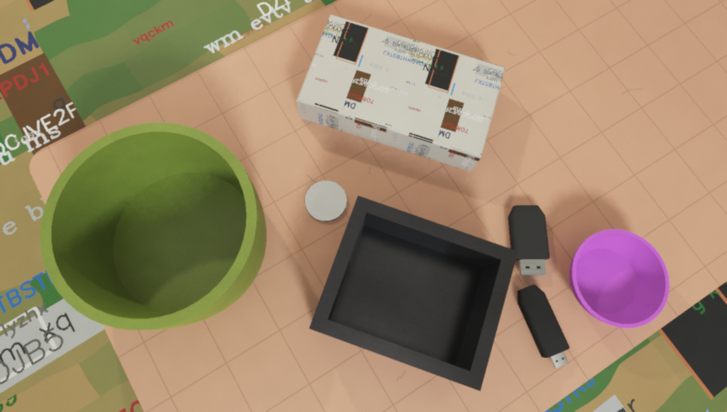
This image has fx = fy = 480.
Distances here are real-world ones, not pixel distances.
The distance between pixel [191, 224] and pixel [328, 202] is 7.8 centimeters.
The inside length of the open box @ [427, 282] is 7.0 centimeters.
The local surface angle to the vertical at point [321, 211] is 90 deg.
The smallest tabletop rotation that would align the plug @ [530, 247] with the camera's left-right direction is 89 deg.
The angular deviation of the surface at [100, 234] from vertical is 7 deg.
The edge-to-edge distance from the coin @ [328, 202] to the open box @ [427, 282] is 0.7 centimeters.
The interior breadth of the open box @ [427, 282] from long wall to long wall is 5.5 centimeters.
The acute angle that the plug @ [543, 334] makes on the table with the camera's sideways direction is 69 deg.
